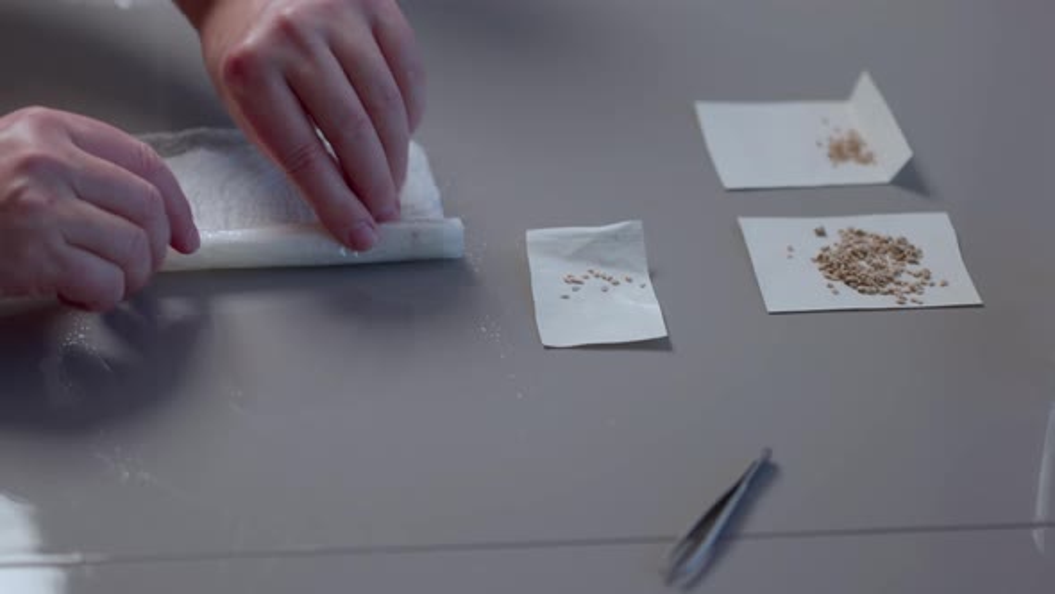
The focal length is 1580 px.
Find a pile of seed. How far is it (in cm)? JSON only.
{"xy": [875, 265], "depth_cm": 81.3}
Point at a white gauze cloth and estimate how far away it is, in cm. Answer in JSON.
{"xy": [281, 215], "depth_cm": 81.1}
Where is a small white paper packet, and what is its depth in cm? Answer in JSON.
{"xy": [810, 285], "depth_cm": 80.1}
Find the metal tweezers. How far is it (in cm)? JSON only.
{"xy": [710, 530], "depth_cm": 68.2}
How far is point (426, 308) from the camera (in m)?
0.779
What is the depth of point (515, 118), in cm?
90.5
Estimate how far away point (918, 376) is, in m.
0.755
